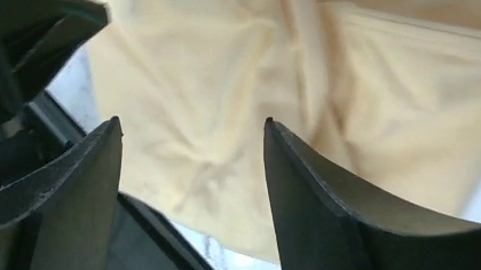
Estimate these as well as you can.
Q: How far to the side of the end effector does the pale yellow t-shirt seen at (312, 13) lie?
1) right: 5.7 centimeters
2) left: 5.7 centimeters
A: 1) right: 5.7 centimeters
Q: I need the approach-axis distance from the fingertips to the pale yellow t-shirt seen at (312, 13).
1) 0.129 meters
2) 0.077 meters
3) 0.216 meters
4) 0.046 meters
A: 2) 0.077 meters
